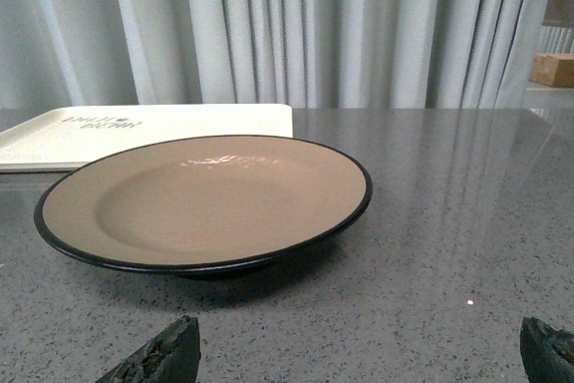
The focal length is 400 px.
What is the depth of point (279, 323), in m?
0.227
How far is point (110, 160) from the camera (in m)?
0.329
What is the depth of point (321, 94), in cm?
69.6
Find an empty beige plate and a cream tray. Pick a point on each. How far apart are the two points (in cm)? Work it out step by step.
Empty beige plate: pixel (198, 200), depth ≈ 33.0 cm
Cream tray: pixel (140, 131), depth ≈ 56.7 cm
Offset across the image ≈ 20.0 cm
Depth offset = 56.7 - 33.0 = 23.7 cm
Distance = √(offset across the image² + depth offset²) = √(20.0² + 23.7²) = 31.0 cm
